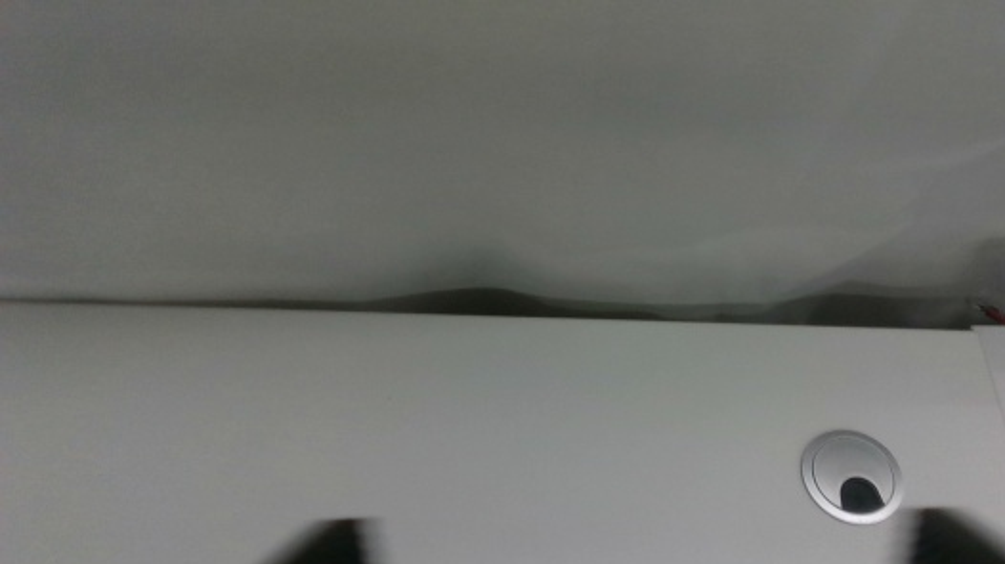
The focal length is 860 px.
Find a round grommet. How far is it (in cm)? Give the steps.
Location: (851, 469)
Edge pixels: (803, 477), (900, 477)
Apparent size = 900 - 803 = 97 px
Actual size ~ 5.5 cm
Distance = focal length * actual size / apparent size = 860 * 5.5 / 97 = 48.8 cm
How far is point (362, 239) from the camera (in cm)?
46.6
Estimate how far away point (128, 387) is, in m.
0.455
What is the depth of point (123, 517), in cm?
41.7
